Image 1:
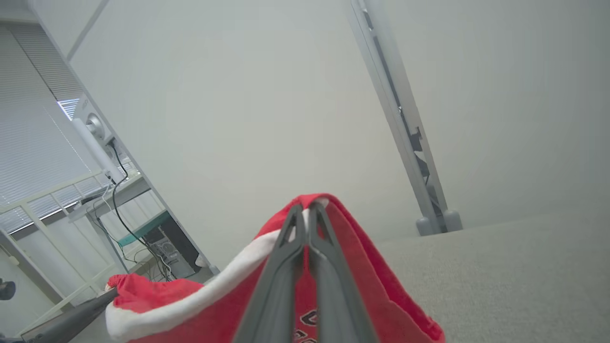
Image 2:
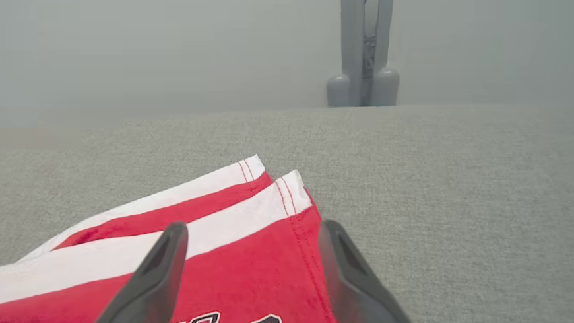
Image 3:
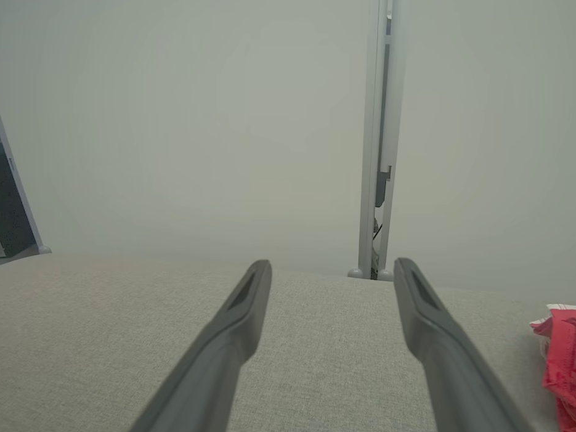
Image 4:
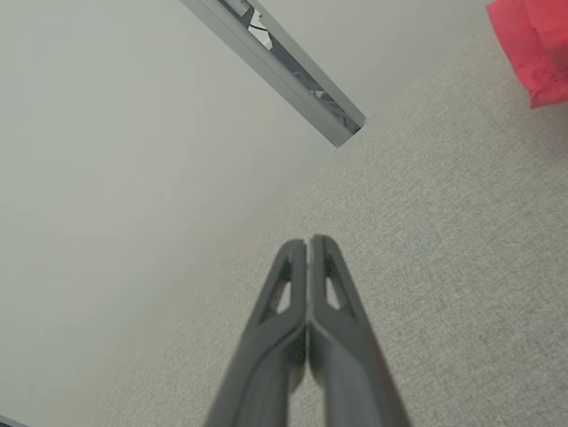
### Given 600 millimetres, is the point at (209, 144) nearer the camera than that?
no

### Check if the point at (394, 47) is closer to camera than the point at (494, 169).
no

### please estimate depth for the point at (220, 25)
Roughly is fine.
approximately 648 millimetres

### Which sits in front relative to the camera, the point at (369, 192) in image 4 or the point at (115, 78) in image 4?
the point at (369, 192) in image 4

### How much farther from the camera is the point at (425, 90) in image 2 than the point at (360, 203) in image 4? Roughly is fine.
219 millimetres

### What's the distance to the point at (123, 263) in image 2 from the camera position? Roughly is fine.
approximately 194 millimetres

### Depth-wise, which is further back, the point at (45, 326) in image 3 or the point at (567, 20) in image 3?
the point at (567, 20) in image 3

